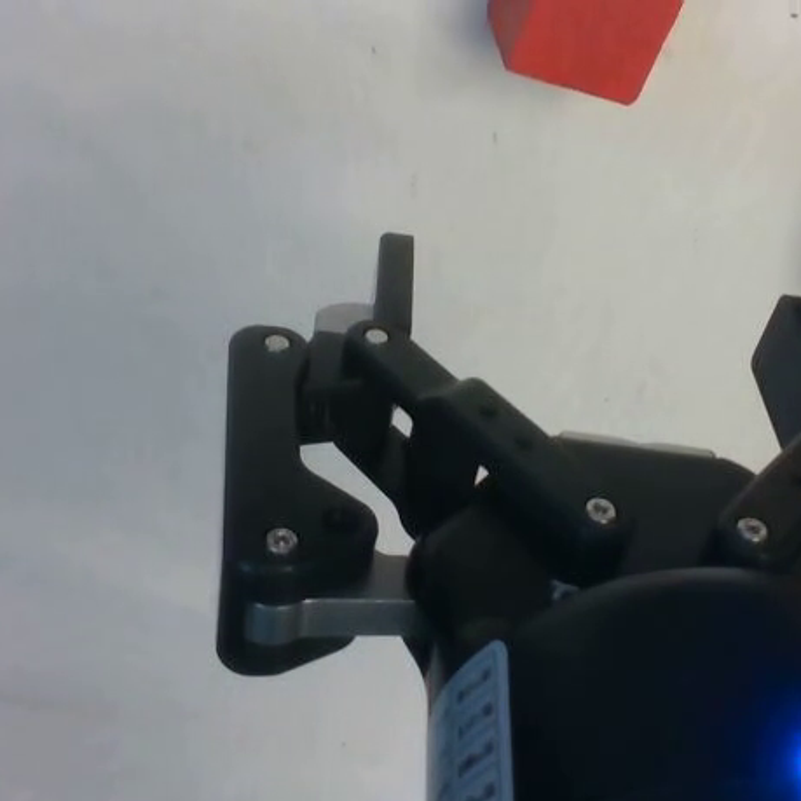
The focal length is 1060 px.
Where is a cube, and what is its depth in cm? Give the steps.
Pixel: (585, 46)
Edges: (499, 53), (660, 53)
Size in the image = 660 − 499 = 161 px
Physical size ≈ 5.3 cm
Depth = focal length × physical size / size in the image = 1060 × 5.3 / 161 = 34.9 cm
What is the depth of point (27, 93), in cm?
38.9
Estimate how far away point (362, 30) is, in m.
0.388
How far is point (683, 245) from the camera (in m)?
0.468
